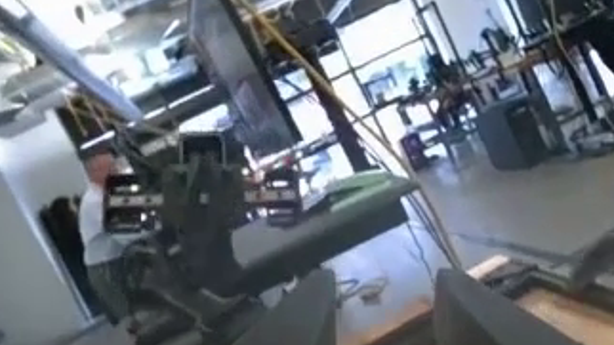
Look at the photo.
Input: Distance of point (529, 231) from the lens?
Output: 3.32 m
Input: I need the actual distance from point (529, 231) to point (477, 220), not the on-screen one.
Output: 0.61 m
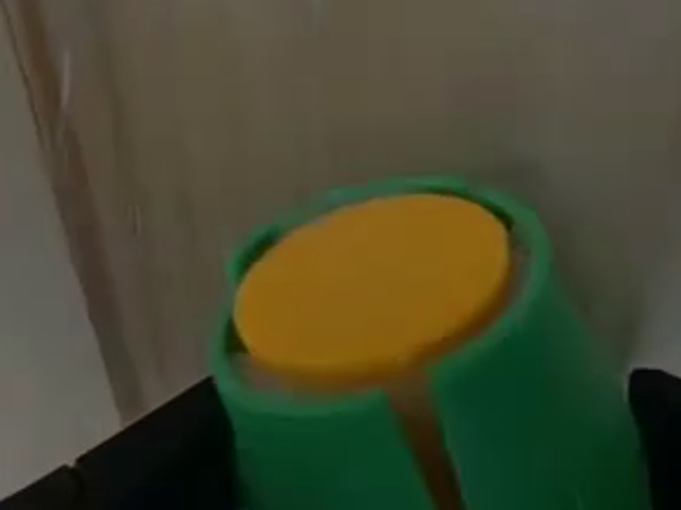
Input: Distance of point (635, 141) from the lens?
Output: 0.10 m
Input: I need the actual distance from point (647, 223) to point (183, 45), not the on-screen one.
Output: 0.07 m
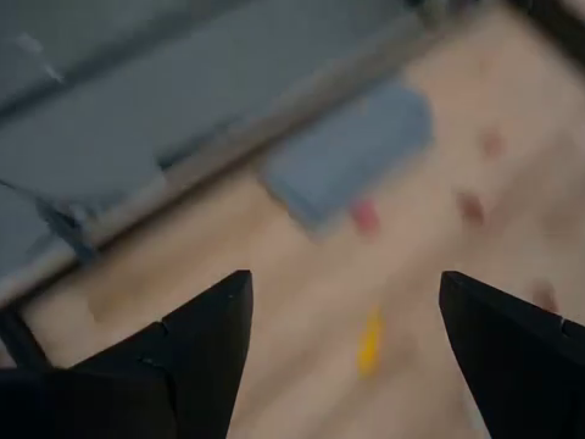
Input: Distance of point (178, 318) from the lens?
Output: 0.08 m
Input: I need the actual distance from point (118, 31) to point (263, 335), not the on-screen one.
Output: 1.60 m
